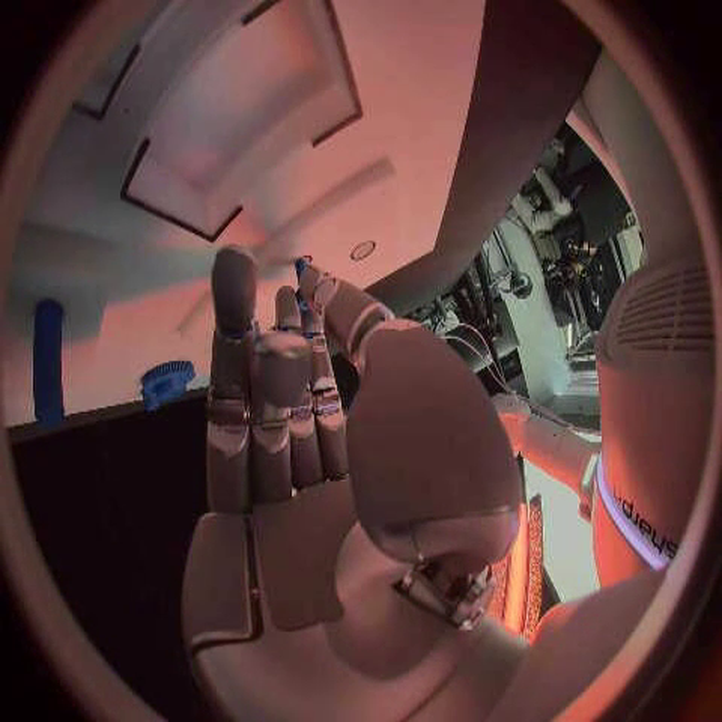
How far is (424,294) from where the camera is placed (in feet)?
1.606

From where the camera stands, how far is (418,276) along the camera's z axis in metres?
0.324

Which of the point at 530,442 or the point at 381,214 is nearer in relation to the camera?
the point at 381,214

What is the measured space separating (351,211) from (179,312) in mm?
127

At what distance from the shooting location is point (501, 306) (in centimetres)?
119.2

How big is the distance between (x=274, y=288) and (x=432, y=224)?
0.155m

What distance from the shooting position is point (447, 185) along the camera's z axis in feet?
0.413

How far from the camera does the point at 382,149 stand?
8.1 cm

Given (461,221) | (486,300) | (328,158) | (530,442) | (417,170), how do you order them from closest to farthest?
(328,158), (417,170), (461,221), (530,442), (486,300)

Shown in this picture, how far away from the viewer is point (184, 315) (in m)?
0.112

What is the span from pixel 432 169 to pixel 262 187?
105 mm

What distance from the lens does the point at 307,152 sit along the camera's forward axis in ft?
0.211

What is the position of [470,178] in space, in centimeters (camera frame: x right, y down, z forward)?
(9.3, -11.9, 12.4)

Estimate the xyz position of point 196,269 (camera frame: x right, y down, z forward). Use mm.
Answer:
(-89, -41, 88)

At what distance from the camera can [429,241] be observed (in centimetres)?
21.0

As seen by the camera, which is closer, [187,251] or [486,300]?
[187,251]

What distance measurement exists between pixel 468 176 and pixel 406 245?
0.085 m

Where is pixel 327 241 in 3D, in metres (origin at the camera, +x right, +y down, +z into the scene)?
(-0.020, -0.065, 0.127)

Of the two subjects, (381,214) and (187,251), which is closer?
(187,251)

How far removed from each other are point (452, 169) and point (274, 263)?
13.4 cm

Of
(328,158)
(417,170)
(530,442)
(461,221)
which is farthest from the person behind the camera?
(530,442)

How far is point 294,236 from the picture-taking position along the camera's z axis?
0.107m

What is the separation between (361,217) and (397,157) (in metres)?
0.041
